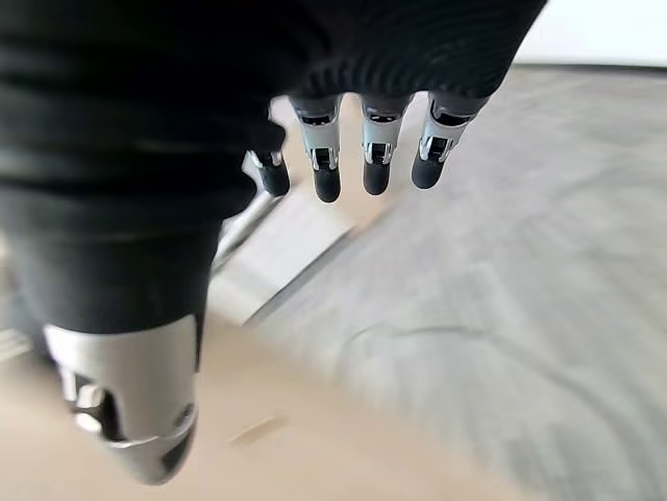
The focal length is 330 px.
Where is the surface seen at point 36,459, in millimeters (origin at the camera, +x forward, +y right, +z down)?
(174, -149, 103)

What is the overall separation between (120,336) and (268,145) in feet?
0.14

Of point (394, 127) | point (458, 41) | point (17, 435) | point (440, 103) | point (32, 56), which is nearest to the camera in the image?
point (32, 56)

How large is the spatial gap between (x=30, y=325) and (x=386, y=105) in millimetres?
211

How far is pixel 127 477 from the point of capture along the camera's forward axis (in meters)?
0.18

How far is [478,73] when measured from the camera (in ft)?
0.25

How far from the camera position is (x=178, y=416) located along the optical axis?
74 mm

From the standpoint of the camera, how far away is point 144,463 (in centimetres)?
7.5

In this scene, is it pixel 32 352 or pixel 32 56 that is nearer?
pixel 32 56

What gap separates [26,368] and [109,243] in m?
0.19

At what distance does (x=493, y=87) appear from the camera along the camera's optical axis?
87 millimetres

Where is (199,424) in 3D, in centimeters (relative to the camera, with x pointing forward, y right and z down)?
(22.2, -7.9, 10.6)

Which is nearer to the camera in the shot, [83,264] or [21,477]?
[83,264]

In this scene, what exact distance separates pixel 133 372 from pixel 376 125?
0.13m

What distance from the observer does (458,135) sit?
14.5 centimetres

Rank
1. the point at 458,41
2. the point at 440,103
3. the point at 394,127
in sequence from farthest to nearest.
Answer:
1. the point at 394,127
2. the point at 440,103
3. the point at 458,41

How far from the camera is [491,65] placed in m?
0.07

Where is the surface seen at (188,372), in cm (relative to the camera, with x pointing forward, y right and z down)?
(7.1, -2.8, 2.3)

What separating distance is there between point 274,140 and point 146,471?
0.08 metres

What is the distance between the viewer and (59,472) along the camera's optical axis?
0.17 m

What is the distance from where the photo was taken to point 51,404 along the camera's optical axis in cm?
17.8

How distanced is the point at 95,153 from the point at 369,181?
0.529 feet

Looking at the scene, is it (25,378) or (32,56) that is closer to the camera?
(32,56)
